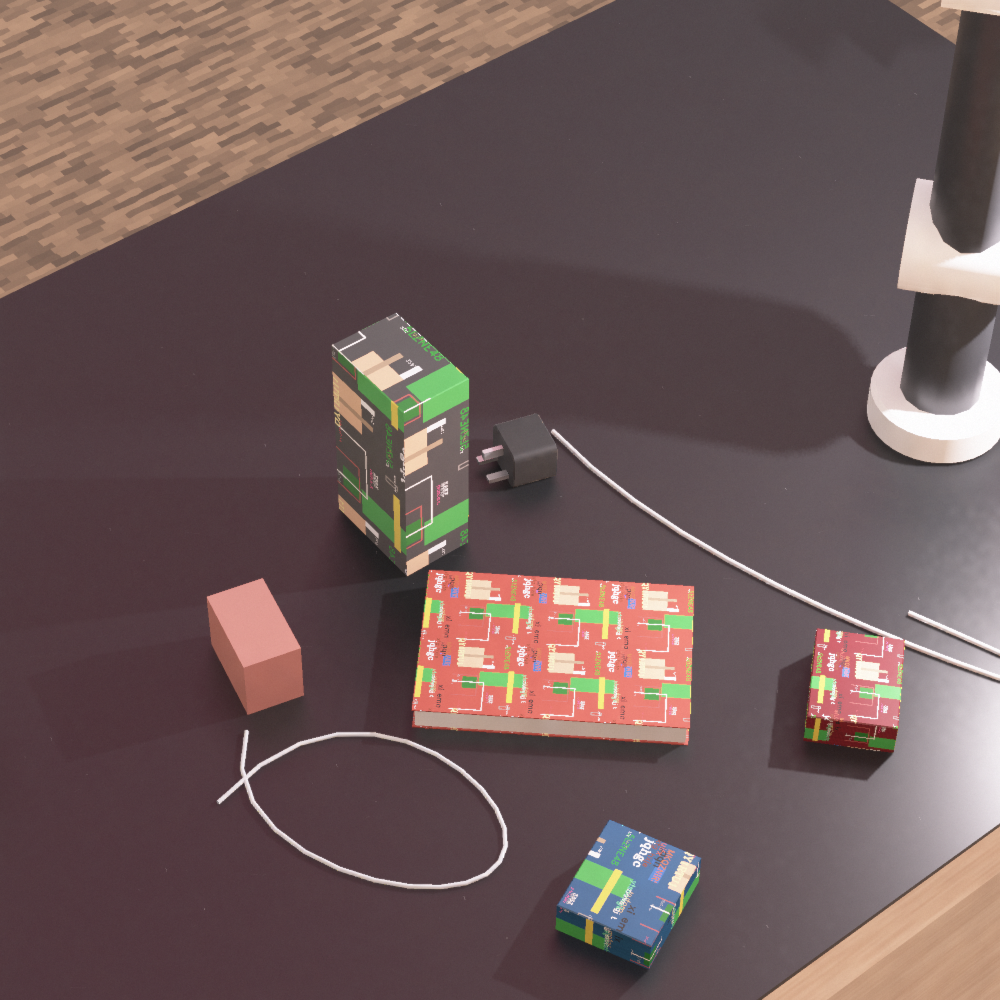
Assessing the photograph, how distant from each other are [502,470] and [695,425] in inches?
6.64

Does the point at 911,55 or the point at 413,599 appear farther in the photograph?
the point at 911,55

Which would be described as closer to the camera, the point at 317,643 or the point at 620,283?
the point at 317,643

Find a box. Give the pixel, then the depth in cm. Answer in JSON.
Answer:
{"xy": [854, 690], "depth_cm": 195.2}

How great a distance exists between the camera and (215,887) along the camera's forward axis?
6.104 feet

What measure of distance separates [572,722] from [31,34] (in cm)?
193.5

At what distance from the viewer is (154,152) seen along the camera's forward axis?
3403mm

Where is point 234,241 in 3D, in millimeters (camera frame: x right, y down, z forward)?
(-234, -228, 2335)

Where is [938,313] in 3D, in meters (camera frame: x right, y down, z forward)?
(0.343, -0.146, 2.072)

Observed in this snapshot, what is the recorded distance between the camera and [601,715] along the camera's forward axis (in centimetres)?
194.5

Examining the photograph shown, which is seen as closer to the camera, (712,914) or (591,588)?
(712,914)

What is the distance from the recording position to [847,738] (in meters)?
1.946

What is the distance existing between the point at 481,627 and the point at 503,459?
18.3cm

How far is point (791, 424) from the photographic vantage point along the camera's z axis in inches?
86.06

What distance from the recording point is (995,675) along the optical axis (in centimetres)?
199.8

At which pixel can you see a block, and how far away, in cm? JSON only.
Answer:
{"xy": [255, 646], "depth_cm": 194.2}

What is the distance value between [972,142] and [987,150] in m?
0.013

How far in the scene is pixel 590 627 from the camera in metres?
2.004

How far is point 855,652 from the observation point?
197.8 centimetres
